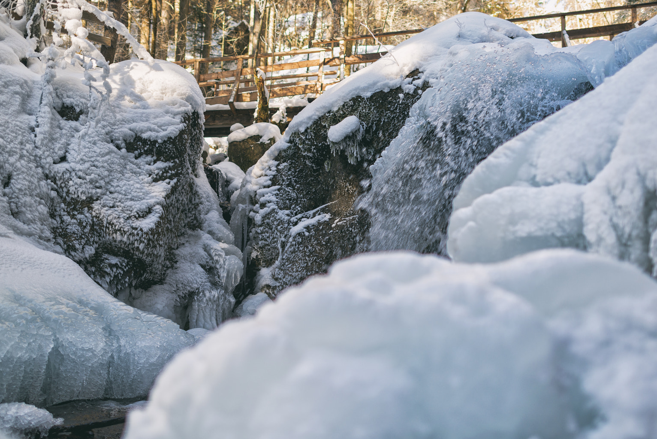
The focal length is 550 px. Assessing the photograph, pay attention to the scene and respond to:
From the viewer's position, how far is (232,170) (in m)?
9.26

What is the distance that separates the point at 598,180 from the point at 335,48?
1381 cm

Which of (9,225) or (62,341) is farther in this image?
(9,225)

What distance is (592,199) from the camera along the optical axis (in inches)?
76.4

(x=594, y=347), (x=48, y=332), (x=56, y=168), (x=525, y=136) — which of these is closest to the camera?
(x=594, y=347)

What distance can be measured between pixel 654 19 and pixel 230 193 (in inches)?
240

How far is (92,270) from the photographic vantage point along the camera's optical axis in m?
5.97

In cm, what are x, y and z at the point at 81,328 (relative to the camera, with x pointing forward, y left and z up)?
(408, 178, -79)

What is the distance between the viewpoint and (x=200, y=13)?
72.9ft

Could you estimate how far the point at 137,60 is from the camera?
7.16 meters

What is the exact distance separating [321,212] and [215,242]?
57.0 inches

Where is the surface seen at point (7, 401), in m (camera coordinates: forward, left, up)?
(3.65, 2.06, -1.17)

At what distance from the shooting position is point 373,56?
12094 millimetres

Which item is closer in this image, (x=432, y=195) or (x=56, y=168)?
(x=432, y=195)

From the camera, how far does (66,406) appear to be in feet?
13.1

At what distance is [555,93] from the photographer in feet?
16.5

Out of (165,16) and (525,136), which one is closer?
(525,136)

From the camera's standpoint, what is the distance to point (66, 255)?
232 inches

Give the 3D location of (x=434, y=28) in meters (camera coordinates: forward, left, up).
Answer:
(6.61, -1.28, 2.29)

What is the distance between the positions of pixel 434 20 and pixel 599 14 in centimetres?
920

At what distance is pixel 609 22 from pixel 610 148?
2555 centimetres

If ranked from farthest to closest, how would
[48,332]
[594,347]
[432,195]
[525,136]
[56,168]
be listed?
[56,168], [432,195], [48,332], [525,136], [594,347]

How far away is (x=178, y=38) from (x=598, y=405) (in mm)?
18728
